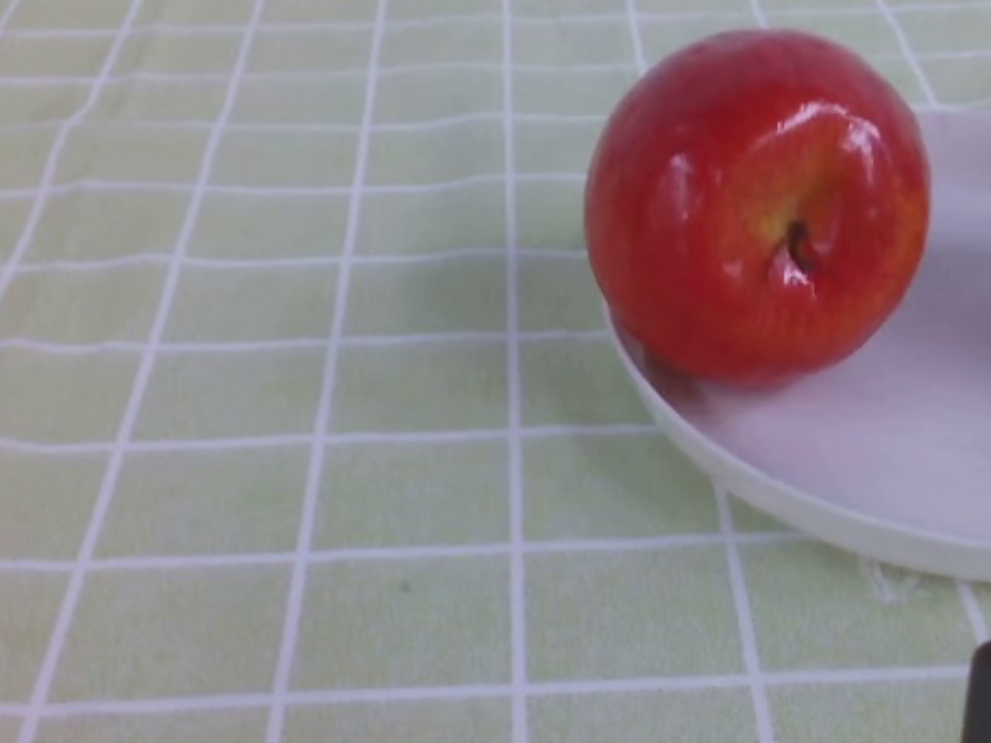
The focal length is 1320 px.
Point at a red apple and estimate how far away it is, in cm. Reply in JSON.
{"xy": [756, 188], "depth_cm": 28.0}
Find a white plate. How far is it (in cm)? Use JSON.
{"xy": [970, 449], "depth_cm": 31.4}
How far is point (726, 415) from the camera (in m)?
0.32
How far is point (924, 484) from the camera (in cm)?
30.6
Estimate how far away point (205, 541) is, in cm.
29.8
